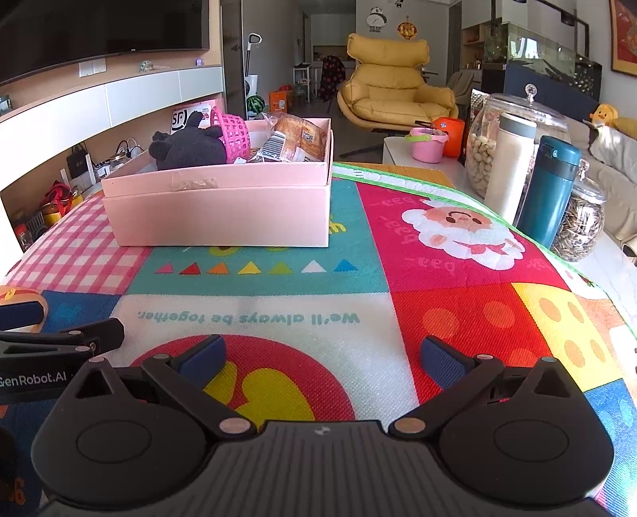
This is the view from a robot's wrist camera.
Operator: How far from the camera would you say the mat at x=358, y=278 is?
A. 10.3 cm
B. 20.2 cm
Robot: B.
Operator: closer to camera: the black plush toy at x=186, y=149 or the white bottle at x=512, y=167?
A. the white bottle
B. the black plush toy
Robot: B.
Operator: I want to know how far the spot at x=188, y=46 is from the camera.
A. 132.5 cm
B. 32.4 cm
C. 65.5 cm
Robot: A.
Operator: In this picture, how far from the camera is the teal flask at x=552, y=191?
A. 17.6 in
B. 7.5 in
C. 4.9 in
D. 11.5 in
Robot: D.
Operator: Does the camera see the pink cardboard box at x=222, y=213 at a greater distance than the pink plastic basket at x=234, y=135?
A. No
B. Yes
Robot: A.
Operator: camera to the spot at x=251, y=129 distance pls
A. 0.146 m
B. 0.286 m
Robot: B.
